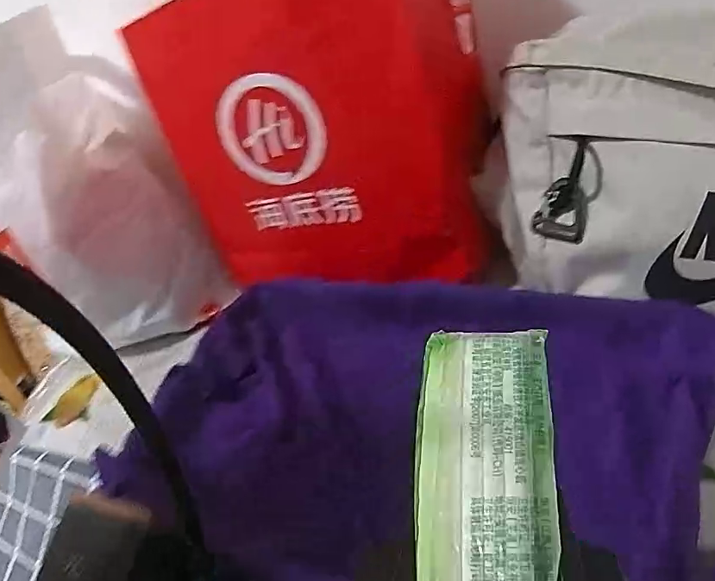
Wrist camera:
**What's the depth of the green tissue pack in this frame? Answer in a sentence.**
It's roughly 7.8 cm from the lens.

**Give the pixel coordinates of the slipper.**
I don't see any slipper in this image.

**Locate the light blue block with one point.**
I don't see a light blue block.

